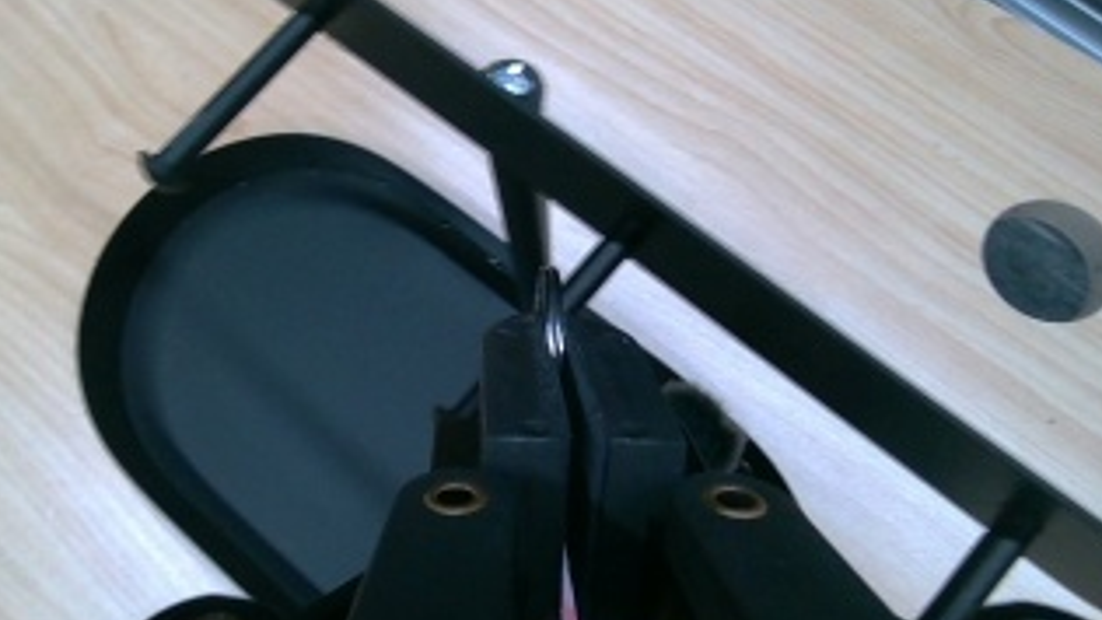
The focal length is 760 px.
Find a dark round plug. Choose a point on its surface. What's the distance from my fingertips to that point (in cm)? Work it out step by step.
Where the fingertips would meet: pixel (548, 398), depth ~ 11.2 cm
Dark round plug: pixel (1047, 260), depth ~ 29.3 cm
Ahead = object depth - fingertip depth = 29.3 - 11.2 = 18.1 cm
Right of the fingertips ~ 20.9 cm
Down from the fingertips ~ -4.2 cm
Distance = sqrt(ahead**2 + right**2 + down**2) = sqrt(18.1**2 + 20.9**2 + (-4.2)**2) = 28.0 cm
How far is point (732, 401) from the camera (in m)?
0.291
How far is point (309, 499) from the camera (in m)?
0.293
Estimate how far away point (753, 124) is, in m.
0.314
